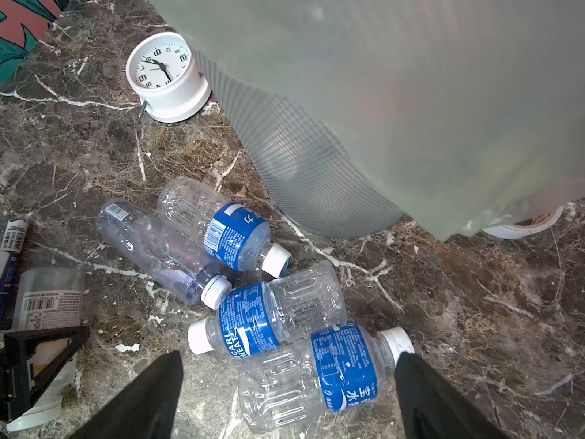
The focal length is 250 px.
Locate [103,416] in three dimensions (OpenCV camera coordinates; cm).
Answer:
(-4.9, 4.8, 6.2)

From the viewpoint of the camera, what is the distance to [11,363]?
0.208m

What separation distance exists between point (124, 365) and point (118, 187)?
22.6cm

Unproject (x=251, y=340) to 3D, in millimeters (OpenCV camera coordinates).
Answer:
(-39, 106, 226)

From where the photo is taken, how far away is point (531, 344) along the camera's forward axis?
10.15 inches

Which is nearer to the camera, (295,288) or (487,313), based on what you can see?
(295,288)

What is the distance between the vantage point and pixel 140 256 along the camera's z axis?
0.880 ft

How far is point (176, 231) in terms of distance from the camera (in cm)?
28.3

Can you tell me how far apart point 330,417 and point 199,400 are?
144 millimetres

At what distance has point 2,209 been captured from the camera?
0.363 metres

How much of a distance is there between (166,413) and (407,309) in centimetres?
26.2

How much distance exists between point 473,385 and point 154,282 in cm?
37.6

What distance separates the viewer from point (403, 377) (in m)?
0.082

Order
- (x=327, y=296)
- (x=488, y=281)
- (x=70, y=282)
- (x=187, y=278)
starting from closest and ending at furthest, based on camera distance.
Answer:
1. (x=327, y=296)
2. (x=187, y=278)
3. (x=488, y=281)
4. (x=70, y=282)

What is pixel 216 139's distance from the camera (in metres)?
0.367

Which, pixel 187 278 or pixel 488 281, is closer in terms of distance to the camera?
pixel 187 278

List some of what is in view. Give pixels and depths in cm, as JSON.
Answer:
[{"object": "blue-labelled bottle", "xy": [321, 376], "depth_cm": 20.9}]

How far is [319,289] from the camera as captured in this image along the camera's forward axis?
235 mm
